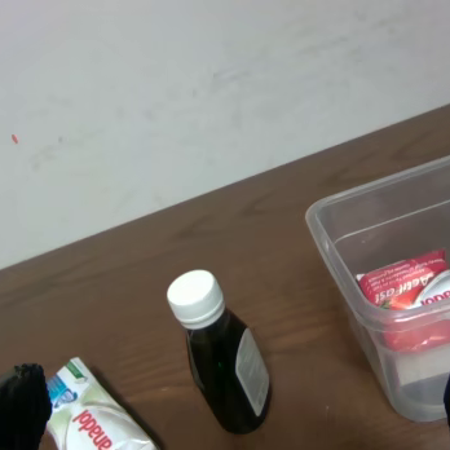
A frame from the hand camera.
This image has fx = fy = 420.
To point right at the white packet at (x=100, y=439), I need to shift 89 millimeters left and 168 millimeters down.
The white cap at (x=195, y=292) lies to the gripper's left.
The remaining forward travel before the fingers are even with the dark bottle at (x=229, y=373) is 119 millimeters.
The lateral offset of the dark bottle at (x=229, y=373) from the gripper fingertips is 4 millimeters left.
